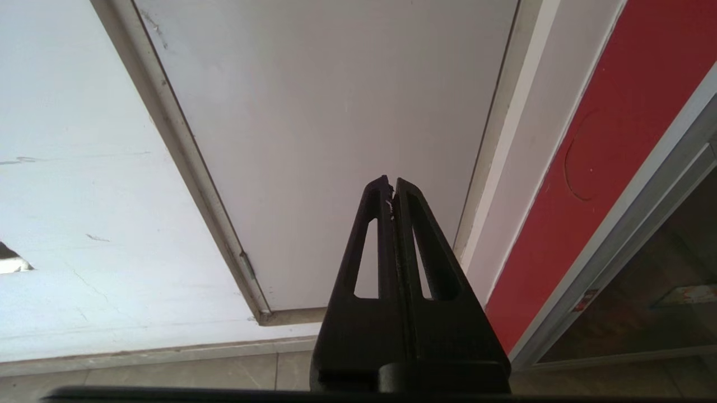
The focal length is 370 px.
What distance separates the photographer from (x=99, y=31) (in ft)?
1.541

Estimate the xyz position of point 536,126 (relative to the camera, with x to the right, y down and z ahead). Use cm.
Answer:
(28.5, -13.2, 59.3)

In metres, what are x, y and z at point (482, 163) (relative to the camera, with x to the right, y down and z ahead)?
(0.229, -0.082, 0.692)

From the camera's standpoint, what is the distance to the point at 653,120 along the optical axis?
0.430 m

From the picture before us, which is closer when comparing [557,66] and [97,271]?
[557,66]

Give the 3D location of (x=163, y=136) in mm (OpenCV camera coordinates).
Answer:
(-327, -117, 597)

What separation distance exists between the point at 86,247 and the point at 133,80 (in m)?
0.492

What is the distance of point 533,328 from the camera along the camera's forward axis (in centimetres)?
75.6

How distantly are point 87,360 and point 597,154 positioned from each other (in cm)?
152.9

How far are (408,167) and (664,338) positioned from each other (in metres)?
0.774

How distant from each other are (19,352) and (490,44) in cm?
163.7

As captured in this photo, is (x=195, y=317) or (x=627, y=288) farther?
(x=195, y=317)

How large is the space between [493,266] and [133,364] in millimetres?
1185

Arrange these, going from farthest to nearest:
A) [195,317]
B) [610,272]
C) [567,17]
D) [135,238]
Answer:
[195,317], [135,238], [610,272], [567,17]

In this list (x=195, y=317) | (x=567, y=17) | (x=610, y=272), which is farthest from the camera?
(x=195, y=317)

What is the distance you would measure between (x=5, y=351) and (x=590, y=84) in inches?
69.02

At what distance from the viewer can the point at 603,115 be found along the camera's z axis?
51.2cm

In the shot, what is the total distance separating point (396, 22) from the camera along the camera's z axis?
0.504 metres

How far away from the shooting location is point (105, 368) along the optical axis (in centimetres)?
119.4

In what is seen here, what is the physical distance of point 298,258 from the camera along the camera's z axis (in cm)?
90.8

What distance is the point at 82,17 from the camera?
0.464 meters

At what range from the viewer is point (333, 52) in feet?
1.745

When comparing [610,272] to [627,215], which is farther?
[610,272]
